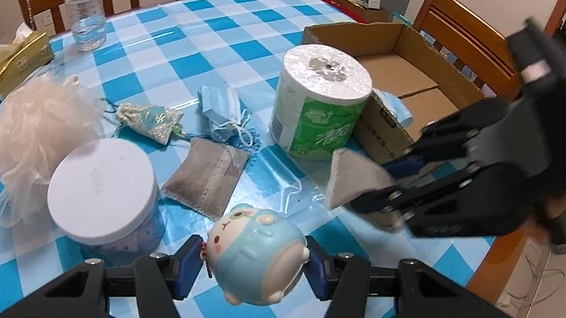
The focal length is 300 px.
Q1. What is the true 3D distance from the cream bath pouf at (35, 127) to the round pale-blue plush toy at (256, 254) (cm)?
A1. about 22.4cm

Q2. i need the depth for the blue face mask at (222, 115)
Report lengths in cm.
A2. about 32.6cm

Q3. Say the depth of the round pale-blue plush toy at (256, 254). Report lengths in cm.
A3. about 11.5cm

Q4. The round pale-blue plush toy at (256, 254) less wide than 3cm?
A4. no

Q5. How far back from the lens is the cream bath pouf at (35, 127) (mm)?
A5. about 207mm

